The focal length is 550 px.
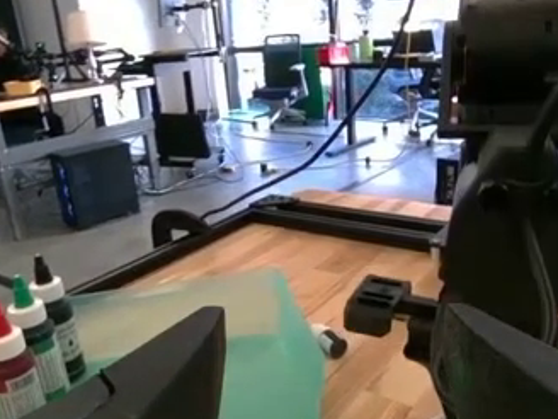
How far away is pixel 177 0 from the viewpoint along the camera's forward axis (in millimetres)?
4192

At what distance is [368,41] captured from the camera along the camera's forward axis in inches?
169.84

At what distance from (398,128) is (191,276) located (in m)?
4.342

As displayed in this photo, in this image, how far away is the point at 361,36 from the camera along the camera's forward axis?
4.361m

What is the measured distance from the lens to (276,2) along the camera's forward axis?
5236 millimetres

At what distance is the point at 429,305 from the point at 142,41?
462.9cm

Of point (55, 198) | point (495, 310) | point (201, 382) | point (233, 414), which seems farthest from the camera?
point (55, 198)

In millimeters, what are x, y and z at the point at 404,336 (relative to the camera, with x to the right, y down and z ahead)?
(120, 122, 523)

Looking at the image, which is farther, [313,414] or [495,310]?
[313,414]

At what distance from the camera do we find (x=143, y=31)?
4635 mm

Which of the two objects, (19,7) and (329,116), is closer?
(19,7)

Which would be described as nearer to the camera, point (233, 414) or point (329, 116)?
point (233, 414)

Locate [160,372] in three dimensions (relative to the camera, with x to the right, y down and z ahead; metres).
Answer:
(-0.016, 0.022, 0.075)

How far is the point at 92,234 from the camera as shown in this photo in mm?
3381

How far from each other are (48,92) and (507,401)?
3.613 m

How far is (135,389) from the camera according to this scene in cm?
7.0

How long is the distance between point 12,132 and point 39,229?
0.627 m

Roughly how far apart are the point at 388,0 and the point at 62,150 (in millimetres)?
2932

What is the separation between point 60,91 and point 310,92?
249.4 centimetres

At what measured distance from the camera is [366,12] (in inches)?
188.91

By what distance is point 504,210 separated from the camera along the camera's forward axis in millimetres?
226

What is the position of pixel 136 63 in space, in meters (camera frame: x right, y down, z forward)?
(-0.947, -0.968, 3.744)

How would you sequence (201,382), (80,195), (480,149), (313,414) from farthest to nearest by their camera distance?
(80,195)
(313,414)
(480,149)
(201,382)
